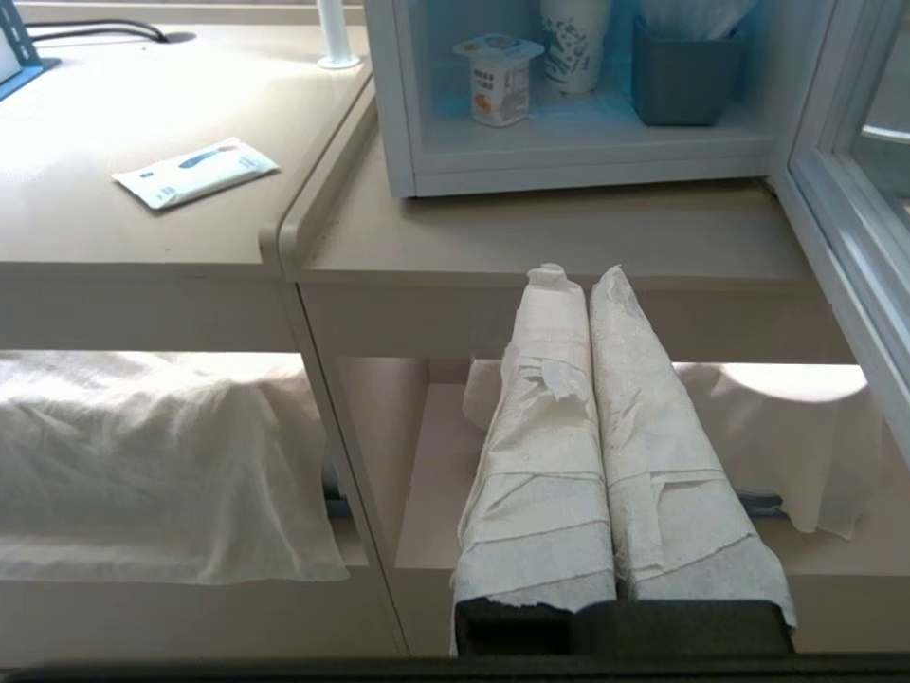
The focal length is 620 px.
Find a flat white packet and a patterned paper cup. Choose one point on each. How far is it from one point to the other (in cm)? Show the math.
Flat white packet: at (194, 173), depth: about 58.3 cm
Patterned paper cup: at (574, 43), depth: about 57.6 cm
Difference in the image plane: about 38.0 cm
Depth difference = 58.3 - 57.6 = 0.7 cm
Straight-line distance = sqrt(difference in the image plane^2 + depth difference^2) = sqrt(38.0^2 + 0.7^2) = 38.0 cm
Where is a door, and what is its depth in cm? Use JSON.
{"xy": [888, 312], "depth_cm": 35.1}
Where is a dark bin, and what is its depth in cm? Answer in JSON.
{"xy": [686, 80], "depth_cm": 52.3}
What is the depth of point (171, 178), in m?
0.573
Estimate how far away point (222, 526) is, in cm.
80.7
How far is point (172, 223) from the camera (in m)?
0.524
